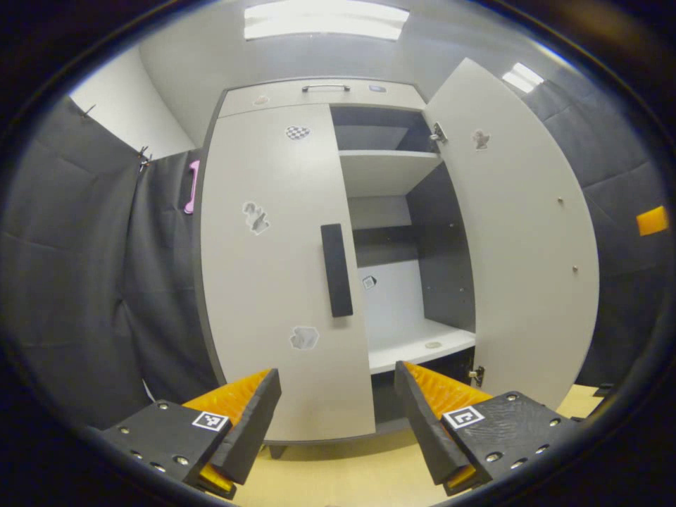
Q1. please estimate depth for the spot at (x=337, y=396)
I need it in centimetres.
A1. 30.7 cm

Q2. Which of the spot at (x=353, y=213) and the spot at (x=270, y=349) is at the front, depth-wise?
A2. The spot at (x=270, y=349)

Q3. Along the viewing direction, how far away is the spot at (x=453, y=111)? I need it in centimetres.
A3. 32.0 cm

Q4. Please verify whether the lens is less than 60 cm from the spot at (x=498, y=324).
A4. Yes

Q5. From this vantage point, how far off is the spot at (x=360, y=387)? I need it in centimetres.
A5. 31.3 cm

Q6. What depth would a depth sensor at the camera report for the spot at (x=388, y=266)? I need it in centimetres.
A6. 65.3 cm

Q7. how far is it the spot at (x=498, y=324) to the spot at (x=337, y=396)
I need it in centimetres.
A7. 31.6 cm

